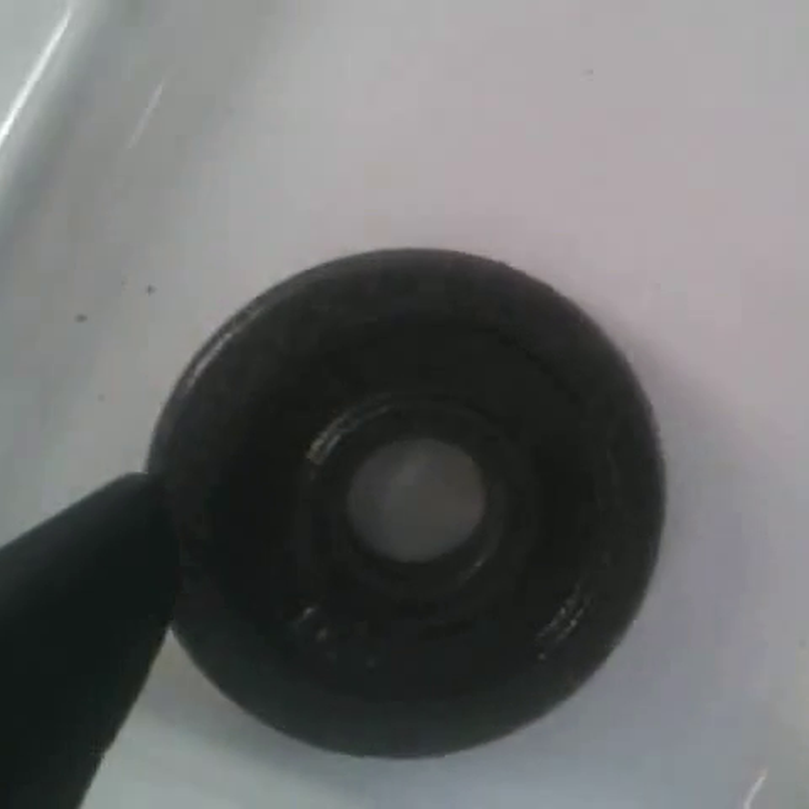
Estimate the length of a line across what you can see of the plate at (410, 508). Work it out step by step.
Real span: about 8.7 cm
Edges: (372, 253), (449, 753)
Apparent span = sqrt((449 - 372)^2 + (753 - 253)^2) = 506 px
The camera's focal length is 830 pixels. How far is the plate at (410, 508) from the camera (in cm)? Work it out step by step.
Distance from the camera = focal length * real span / apparent span = 830 * 8.7 / 506 = 14.3 cm
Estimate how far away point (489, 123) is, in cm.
15.7
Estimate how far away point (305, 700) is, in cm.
14.0
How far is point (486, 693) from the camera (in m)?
0.145
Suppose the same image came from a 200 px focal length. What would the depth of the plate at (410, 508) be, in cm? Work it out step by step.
Distance from the camera = focal length * real span / apparent span = 200 * 8.7 / 506 = 3.4 cm
